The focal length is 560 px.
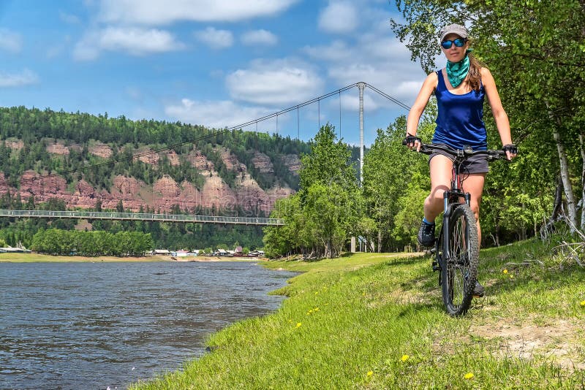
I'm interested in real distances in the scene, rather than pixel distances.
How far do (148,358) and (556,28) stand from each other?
31.7 feet

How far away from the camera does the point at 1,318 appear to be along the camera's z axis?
1836 cm

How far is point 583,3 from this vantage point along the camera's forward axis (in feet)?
33.1

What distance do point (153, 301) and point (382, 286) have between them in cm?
1433

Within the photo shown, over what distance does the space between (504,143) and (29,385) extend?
796 centimetres

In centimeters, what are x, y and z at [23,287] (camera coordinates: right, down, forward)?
(-1711, 589, 3575)

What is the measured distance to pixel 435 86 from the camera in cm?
622

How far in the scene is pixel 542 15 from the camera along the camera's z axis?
9508 mm

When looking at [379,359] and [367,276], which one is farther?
[367,276]

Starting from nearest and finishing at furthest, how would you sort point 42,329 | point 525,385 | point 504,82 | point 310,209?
1. point 525,385
2. point 504,82
3. point 42,329
4. point 310,209

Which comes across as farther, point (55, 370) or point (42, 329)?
point (42, 329)

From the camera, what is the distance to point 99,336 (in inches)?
553

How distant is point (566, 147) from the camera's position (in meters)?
15.1

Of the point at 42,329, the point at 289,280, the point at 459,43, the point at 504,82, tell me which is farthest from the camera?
the point at 289,280

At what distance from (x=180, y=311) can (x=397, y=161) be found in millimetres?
56552

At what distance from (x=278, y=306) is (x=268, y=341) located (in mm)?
10263

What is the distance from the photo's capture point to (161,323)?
1616cm

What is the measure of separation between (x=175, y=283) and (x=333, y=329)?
31.7 meters

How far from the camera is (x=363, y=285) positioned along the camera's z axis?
13.4 m

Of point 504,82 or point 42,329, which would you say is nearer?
point 504,82

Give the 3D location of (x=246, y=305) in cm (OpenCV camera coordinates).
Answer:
(-166, 396, 2009)

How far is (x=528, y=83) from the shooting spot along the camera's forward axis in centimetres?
1051

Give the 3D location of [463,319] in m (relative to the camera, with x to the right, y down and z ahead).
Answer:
(1.80, 1.31, 5.89)
